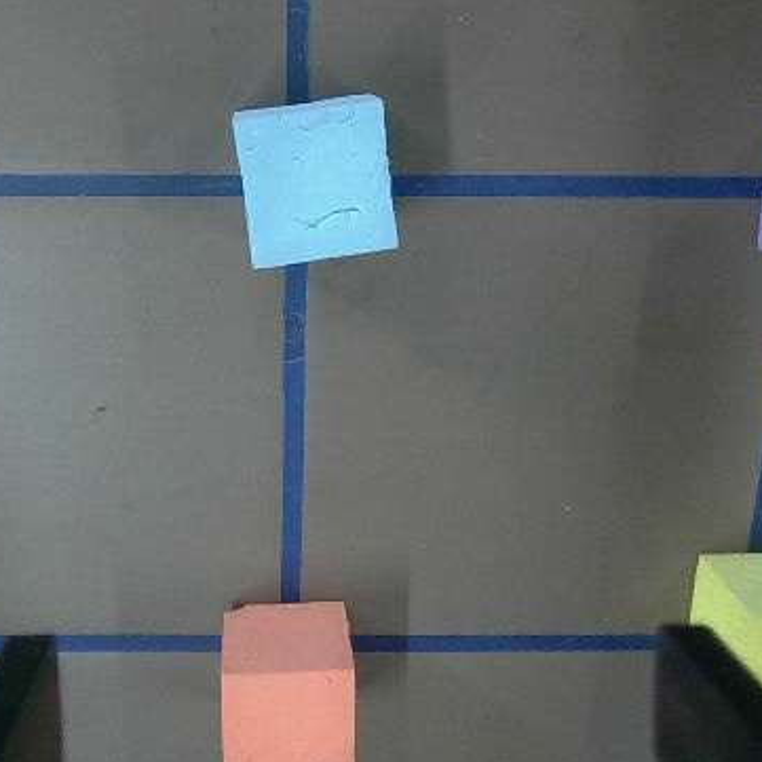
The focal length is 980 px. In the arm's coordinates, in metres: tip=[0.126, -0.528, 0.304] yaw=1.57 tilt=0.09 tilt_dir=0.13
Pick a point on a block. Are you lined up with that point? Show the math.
Block: pixel (286, 651)
Where the gripper would land: (297, 293)
Gap right in the picture ≈ -0.009 m
Gap up in the picture ≈ -0.167 m
Picture right, in the arm's axes = (cos(yaw), sin(yaw)) = (cos(1.57), sin(1.57)) = (0.001, 1.000)
Picture up, in the arm's axes = (-sin(yaw), cos(yaw)) = (-1.000, 0.001)
Move = gap right * picture right + gap up * picture up = -0.009 * (0.001, 1.000) + (-0.167) * (-1.000, 0.001) = (0.167, -0.009) m
Target = tip + move = (0.126, -0.528) + (0.167, -0.009) = (0.293, -0.537) m
Distance to move = sqrt(0.167^2 + (-0.009)^2) = 0.167 m
Lined up (within 0.02 m)? 0.167 >= 0.02, so no
